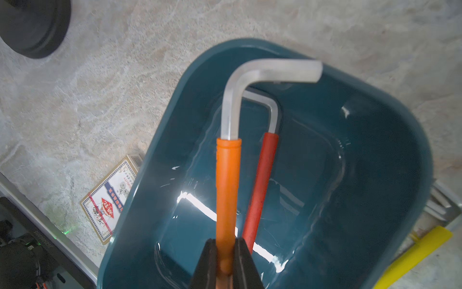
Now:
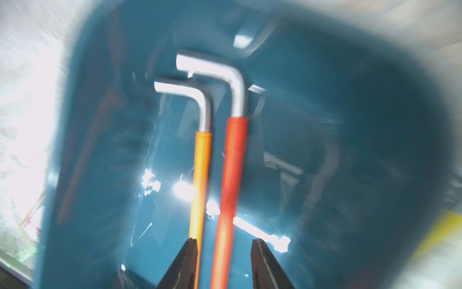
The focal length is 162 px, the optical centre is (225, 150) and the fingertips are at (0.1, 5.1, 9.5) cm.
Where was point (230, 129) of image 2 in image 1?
[266, 141]
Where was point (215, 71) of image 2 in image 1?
[261, 100]
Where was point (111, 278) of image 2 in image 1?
[149, 253]
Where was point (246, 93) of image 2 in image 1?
[279, 117]
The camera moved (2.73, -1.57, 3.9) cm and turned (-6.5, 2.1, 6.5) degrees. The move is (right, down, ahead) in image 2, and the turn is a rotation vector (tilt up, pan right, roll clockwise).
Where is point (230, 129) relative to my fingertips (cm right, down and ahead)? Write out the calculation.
In image 1: (266, 141)
Lens distortion: small
With the camera's turn undone = (266, 141) rotated by (6.5, -2.1, -6.5) degrees = (258, 118)
Parallax in x = 258 − 230 = 28 px
Pixels from centre = 258 − 225 = 33 px
Depth = (focal length × move right − pixels from centre × move ahead) / parallax = (162 × 2.73 − 33 × 3.9) / 28 = (442.26 − 128.7) / 28 = 313.56 / 28 = 11.2 cm
Right of the camera = (x − centre x) × depth / focal length = (230 − 225) × 11.2 / 162 = 0.3 cm
Down from the camera = (y − centre y) × depth / focal length = (129 − 150) × 11.2 / 162 = -1.5 cm
Offset = (right, down, depth) − fingertips = (0.3, -1.5, 11.2) − (0.1, 5.1, 9.5) = (0.2, -6.6, 1.7) cm
Between the fingers? no
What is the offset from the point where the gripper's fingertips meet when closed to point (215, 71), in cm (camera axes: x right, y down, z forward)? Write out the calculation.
In image 1: (261, 100)
Lens distortion: small
With the camera's turn undone = (261, 100) rotated by (6.5, -2.1, -6.5) degrees = (249, 76)
Parallax in x = 249 − 215 = 34 px
Pixels from centre = 249 − 225 = 24 px
Depth = (focal length × move right − pixels from centre × move ahead) / parallax = (162 × 2.73 − 24 × 3.9) / 34 = (442.26 − 93.6) / 34 = 348.66 / 34 = 10.3 cm
Right of the camera ≈ -0.6 cm
Down from the camera ≈ -4.6 cm
Offset = (right, down, depth) − fingertips = (-0.6, -4.6, 10.3) − (0.1, 5.1, 9.5) = (-0.7, -9.7, 0.8) cm
Between the fingers? no
